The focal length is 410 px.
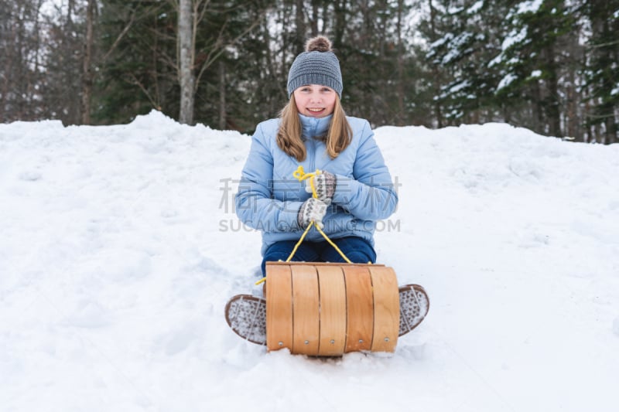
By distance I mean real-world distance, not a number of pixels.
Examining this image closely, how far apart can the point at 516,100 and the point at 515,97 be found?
0.46 metres

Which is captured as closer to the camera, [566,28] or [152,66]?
[566,28]

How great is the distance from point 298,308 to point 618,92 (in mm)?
9994

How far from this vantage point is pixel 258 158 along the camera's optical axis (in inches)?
94.7

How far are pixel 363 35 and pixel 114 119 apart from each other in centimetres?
854

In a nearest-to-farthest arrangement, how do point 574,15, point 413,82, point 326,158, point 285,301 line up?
point 285,301 → point 326,158 → point 574,15 → point 413,82

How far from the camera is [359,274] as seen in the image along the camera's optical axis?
1811mm

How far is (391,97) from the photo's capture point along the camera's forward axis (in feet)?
55.1

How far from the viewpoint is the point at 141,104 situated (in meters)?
12.3

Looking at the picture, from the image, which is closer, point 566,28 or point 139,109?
point 566,28

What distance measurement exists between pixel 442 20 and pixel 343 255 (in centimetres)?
1573

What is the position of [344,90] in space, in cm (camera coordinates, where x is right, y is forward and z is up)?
(105, 1222, 345)

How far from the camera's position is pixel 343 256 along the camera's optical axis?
82.7 inches

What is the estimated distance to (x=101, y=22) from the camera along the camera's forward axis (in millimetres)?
11617

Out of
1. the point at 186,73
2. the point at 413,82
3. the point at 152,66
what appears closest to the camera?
the point at 186,73

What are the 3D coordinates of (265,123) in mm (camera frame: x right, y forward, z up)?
(-273, 2521, 507)

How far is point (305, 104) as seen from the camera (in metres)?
2.38

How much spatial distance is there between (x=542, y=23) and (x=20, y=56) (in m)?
16.8

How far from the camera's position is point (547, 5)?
8.73 m

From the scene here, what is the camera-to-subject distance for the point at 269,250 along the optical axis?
7.44 ft

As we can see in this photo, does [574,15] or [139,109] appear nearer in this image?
[574,15]

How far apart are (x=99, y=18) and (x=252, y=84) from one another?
5.20 m

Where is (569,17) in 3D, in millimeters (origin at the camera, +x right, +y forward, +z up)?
(5462, 8633, 3961)
